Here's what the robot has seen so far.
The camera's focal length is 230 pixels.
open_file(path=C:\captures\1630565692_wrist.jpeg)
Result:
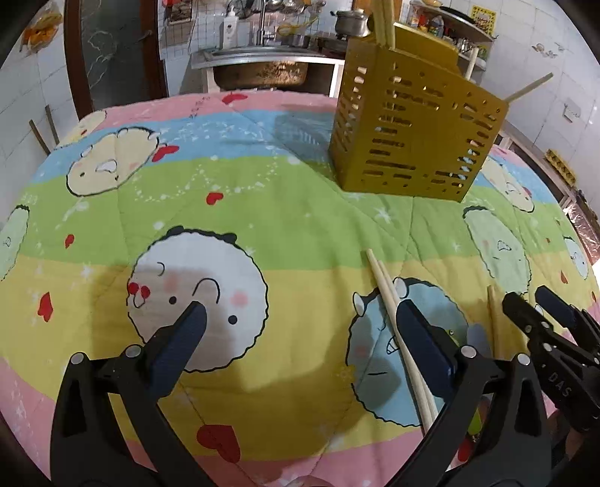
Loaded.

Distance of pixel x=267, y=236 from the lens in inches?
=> 6.2 inches.
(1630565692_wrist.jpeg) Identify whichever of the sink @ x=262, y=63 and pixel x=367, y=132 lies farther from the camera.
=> Farther: the sink @ x=262, y=63
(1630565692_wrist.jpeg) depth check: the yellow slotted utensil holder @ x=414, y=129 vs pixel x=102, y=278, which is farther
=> The yellow slotted utensil holder @ x=414, y=129, by depth.
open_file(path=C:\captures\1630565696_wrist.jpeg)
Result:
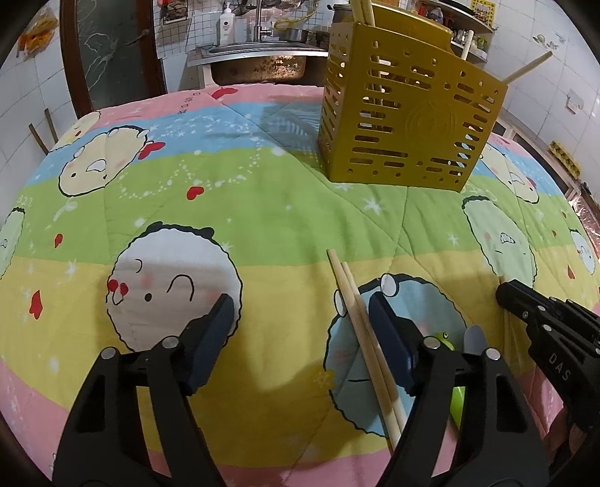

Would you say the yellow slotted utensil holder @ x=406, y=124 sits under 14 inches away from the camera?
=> Yes.
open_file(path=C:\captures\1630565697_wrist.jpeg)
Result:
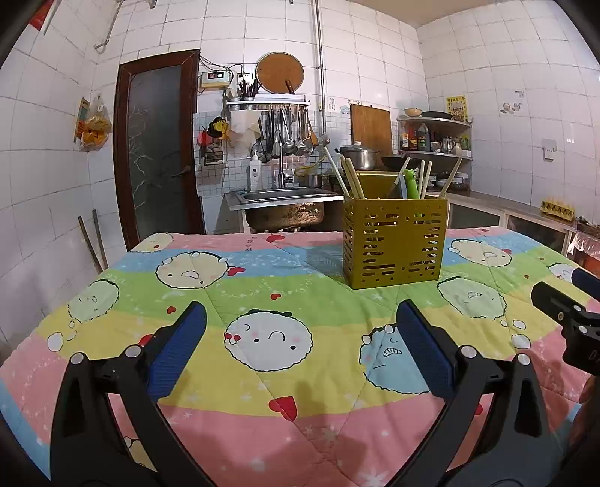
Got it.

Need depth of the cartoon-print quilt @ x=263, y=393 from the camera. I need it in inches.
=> Close to 6.3 inches.
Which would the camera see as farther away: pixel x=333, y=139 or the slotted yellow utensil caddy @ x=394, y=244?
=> Pixel x=333, y=139 is the more distant one.
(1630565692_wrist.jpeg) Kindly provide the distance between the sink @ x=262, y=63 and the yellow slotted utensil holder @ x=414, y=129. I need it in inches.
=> Around 36.0 inches.
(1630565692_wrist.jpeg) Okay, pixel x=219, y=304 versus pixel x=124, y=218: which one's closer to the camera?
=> Pixel x=219, y=304 sits closer.
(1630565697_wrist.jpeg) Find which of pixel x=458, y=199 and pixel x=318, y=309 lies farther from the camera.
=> Pixel x=458, y=199, it's more distant.
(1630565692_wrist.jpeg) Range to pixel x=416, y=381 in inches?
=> It's about 4.0 inches away.
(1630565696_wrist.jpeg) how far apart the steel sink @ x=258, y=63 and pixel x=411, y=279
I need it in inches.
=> Roughly 39.6 inches in a straight line.
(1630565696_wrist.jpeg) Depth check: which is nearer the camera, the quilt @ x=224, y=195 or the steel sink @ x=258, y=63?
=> The quilt is nearer.
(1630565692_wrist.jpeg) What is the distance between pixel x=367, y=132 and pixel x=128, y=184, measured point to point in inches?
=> Close to 8.5 inches.
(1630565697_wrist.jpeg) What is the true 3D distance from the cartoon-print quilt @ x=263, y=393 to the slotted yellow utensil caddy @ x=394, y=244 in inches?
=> About 9.8 inches.
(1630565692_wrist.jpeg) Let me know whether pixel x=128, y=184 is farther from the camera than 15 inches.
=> No.
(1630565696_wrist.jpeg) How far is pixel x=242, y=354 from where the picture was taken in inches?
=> 4.1 inches.
